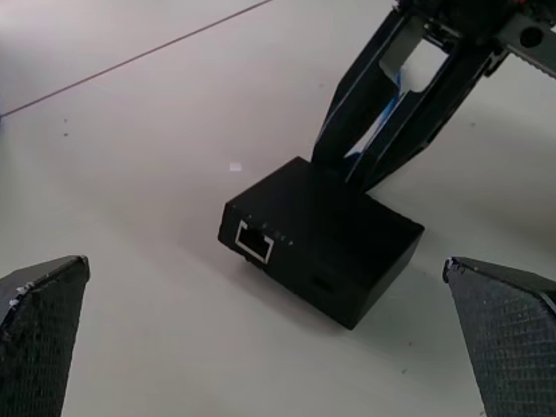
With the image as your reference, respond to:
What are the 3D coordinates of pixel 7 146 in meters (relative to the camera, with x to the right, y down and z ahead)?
(-0.117, -0.027, 0.217)

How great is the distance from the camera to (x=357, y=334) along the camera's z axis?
6.66 inches

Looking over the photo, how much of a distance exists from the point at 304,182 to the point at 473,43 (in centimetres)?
7.1

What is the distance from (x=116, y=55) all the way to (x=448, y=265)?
8.94 inches

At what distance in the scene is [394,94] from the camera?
0.200 metres

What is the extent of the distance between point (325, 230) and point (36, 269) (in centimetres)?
10.8

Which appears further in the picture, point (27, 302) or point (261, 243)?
point (261, 243)

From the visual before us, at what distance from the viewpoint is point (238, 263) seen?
185 millimetres

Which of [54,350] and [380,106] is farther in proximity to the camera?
[380,106]

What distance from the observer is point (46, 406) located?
0.073m

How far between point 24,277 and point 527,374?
76mm

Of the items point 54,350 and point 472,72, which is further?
point 472,72

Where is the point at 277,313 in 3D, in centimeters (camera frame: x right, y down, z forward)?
(0.0, 3.4, 17.1)

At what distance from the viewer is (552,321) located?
0.074 metres

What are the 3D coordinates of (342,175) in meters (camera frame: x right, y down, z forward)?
(0.024, -0.012, 0.205)

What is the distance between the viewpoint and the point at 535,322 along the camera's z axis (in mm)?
77

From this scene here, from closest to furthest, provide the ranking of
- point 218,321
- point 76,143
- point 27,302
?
point 27,302
point 218,321
point 76,143

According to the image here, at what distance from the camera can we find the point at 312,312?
0.570 ft

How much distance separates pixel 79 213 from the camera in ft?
0.631

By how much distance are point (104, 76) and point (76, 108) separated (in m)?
0.030

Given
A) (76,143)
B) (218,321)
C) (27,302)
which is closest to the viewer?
(27,302)

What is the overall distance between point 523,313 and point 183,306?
0.363ft

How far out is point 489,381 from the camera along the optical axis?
0.090 m
